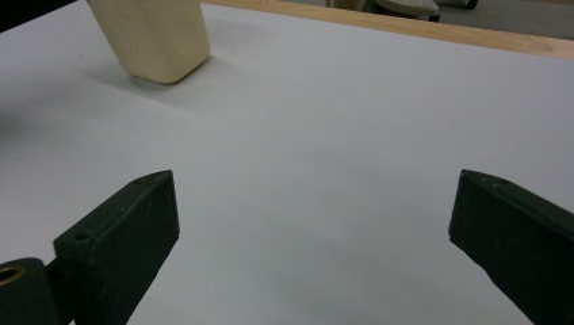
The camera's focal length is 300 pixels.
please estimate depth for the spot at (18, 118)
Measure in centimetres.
Estimated at 29.2 centimetres.
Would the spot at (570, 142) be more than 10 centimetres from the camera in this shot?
Yes.
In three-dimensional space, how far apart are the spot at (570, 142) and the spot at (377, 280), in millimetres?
Estimated: 194 millimetres.
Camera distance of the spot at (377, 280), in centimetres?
Maybe 16.6 centimetres.
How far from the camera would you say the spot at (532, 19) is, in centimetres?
158.6 centimetres from the camera.
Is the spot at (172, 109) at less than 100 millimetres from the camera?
No.
